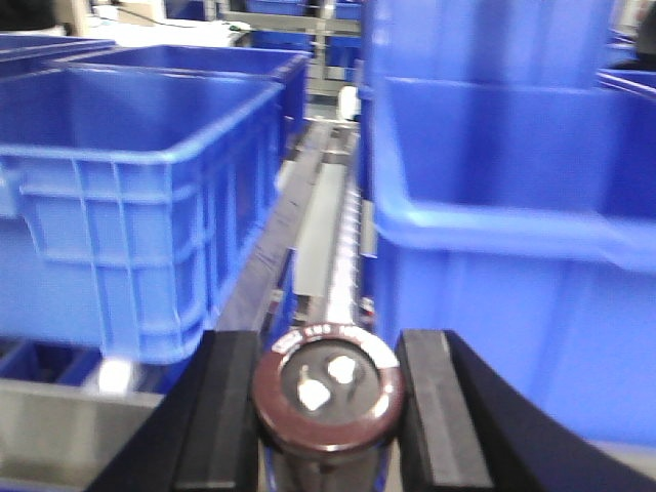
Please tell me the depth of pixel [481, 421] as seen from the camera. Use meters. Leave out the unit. 0.081
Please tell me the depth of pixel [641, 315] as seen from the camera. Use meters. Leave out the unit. 0.289
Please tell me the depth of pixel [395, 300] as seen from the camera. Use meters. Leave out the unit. 0.299
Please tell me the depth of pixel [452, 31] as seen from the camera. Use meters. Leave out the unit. 0.681
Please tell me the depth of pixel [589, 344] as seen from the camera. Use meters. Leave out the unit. 0.302
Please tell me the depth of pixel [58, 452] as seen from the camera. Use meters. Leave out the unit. 0.350
